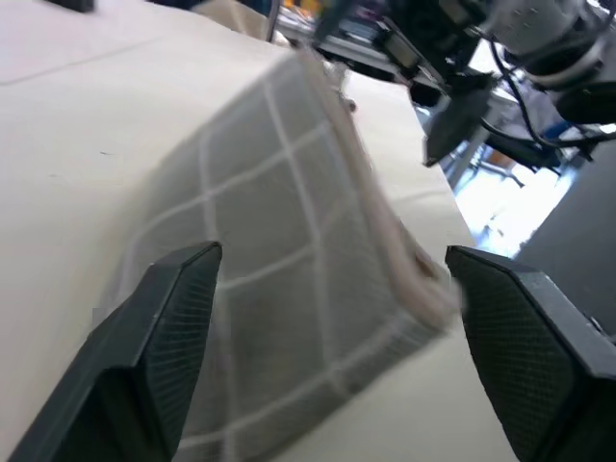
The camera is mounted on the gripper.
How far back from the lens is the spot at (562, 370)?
5.9 cm, roughly.
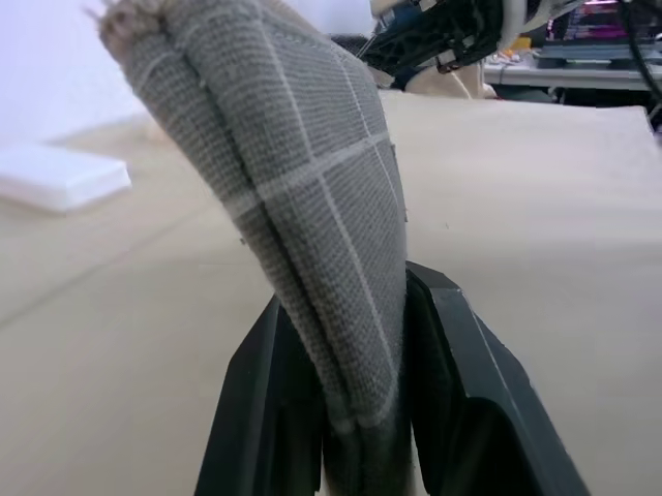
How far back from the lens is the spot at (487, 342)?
6.4 cm, roughly.
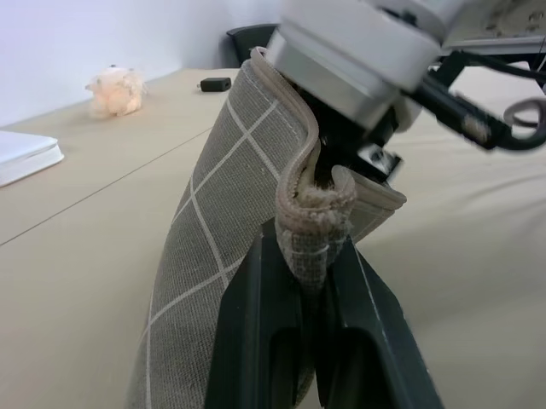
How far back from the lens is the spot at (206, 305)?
10.0 cm, roughly.
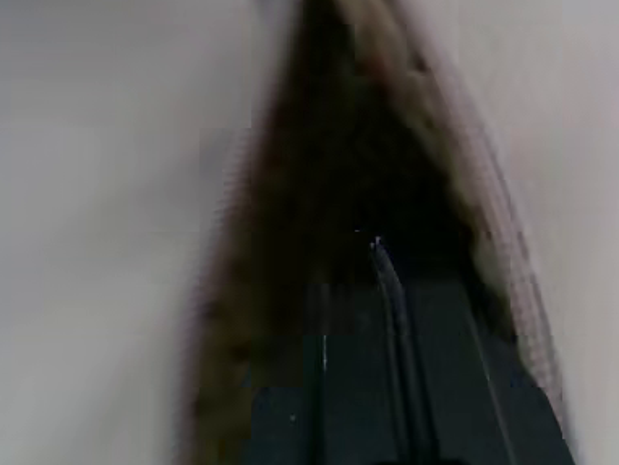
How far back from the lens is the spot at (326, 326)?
7.2 cm, roughly.
